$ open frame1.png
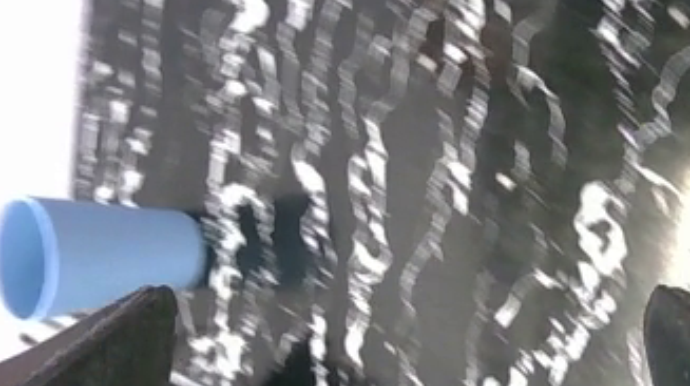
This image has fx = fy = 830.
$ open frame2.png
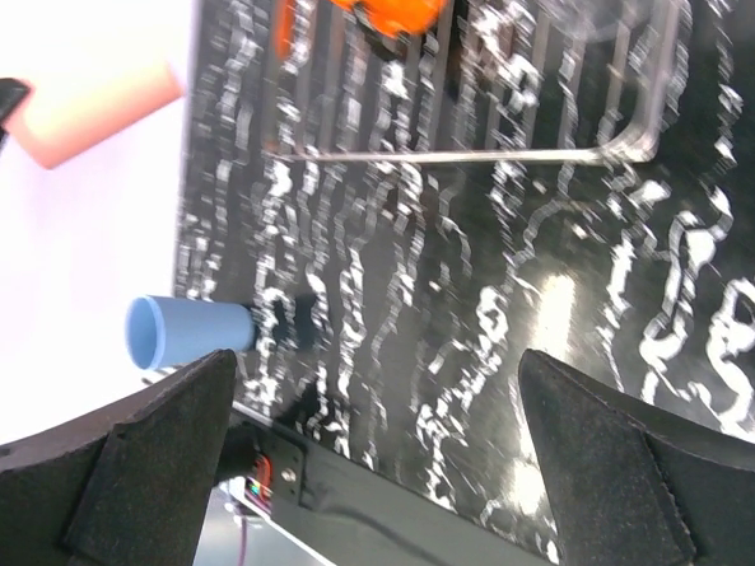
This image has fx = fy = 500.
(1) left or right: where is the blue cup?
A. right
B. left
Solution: B.
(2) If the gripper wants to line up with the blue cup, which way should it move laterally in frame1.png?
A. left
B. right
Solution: A.
